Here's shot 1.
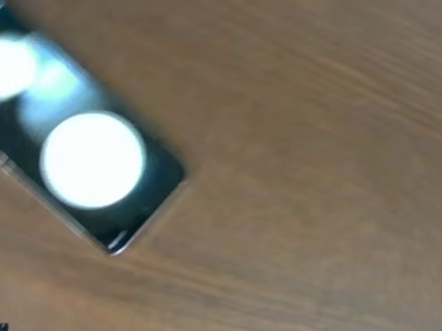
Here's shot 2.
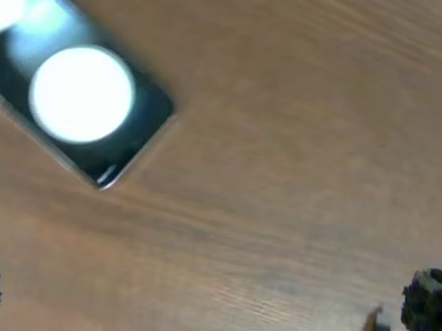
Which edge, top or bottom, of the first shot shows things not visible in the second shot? Top.
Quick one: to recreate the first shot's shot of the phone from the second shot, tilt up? Yes.
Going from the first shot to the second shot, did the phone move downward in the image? No.
